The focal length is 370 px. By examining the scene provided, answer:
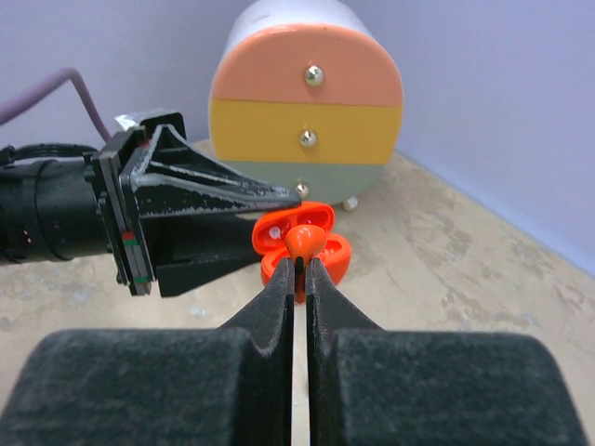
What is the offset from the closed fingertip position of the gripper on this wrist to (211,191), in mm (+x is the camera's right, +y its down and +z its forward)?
(-44, -33, 28)

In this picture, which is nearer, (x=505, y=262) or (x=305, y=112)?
(x=305, y=112)

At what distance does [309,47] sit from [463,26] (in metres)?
0.305

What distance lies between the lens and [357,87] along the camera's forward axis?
0.401 metres

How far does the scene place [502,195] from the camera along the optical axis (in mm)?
583

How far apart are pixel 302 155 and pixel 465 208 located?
0.962 ft

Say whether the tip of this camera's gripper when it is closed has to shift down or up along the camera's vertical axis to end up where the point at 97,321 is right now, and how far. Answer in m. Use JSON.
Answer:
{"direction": "down", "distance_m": 0.085}

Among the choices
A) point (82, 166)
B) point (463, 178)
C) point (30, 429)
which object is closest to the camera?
point (30, 429)

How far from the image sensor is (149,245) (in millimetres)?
184

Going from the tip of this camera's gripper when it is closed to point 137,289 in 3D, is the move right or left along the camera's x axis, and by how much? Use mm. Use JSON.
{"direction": "left", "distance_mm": 88}

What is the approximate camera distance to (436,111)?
0.625 m

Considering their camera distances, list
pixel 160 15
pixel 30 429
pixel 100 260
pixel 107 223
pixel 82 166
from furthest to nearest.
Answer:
pixel 160 15 > pixel 100 260 > pixel 82 166 > pixel 107 223 > pixel 30 429

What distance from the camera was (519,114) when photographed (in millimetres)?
519

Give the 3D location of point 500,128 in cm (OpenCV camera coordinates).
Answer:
(29.8, -15.0, 54.7)

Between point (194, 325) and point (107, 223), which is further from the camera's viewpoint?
point (194, 325)

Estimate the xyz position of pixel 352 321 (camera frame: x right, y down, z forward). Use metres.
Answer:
(0.011, 0.021, 0.084)

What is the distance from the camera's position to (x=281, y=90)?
39.7cm

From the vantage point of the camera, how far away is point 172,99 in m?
0.622

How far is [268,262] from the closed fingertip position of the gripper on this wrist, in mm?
35

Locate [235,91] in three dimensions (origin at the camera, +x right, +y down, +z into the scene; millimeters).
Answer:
(-74, -148, 396)

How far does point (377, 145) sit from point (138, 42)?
39.1 cm

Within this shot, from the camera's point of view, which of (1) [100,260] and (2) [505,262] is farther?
(2) [505,262]

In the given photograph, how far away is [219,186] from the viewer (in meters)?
0.197

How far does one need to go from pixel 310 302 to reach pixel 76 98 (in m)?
0.589

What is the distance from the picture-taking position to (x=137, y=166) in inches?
6.88

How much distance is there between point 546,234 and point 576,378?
22.8 centimetres
